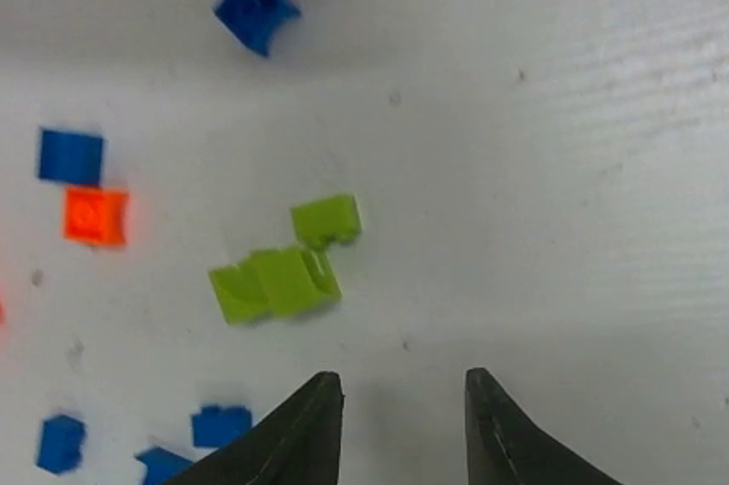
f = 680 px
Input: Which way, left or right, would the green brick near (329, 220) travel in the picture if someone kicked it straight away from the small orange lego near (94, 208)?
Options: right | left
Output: right
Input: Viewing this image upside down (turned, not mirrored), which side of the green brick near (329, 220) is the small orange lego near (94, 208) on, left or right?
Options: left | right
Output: right
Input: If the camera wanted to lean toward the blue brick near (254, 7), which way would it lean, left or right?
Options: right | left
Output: left
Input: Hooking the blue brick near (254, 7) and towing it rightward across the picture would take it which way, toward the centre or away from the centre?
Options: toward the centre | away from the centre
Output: toward the centre
